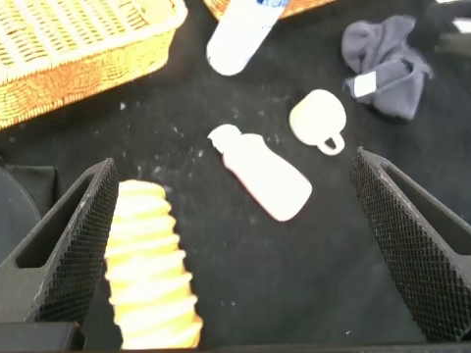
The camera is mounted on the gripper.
**Question:** How long does the pink bottle seen at (266, 180) measure from end to end? I need it in centimetres.
**Answer:** 11.7 centimeters

**Question:** If I'm looking through this camera, how far away is the ridged bread loaf seen at (150, 265)? I need it in centimetres.
**Answer:** 23.8 centimeters

**Question:** How far away from the viewer does the pink bottle seen at (266, 180) sit? I need it in centimetres.
**Answer:** 31.6 centimeters

**Question:** The pink bottle seen at (266, 180) is how far from the ridged bread loaf seen at (150, 265)? I need it in centimetres.
**Answer:** 14.2 centimeters

